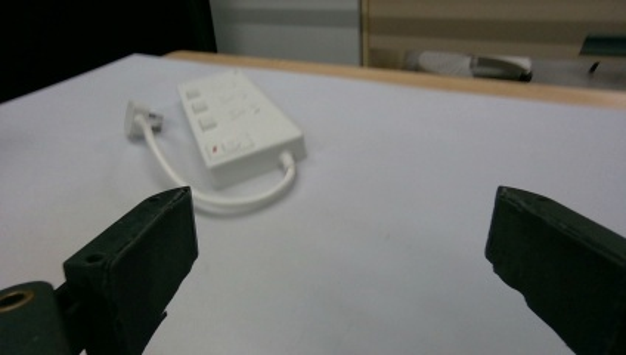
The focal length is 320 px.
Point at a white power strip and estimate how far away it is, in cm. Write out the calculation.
Position in the image: (244, 130)
Edge pixels: (195, 138), (277, 109)
Size in pixels = sqrt((277 - 195)^2 + (138 - 109)^2) = 87 px
Physical size: about 8.3 cm
Depth = focal length * physical size / size in pixels = 320 * 8.3 / 87 = 30.5 cm
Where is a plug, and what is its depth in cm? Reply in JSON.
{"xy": [136, 108], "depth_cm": 33.7}
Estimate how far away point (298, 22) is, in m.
1.553
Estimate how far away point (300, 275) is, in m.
0.193
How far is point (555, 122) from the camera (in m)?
0.297
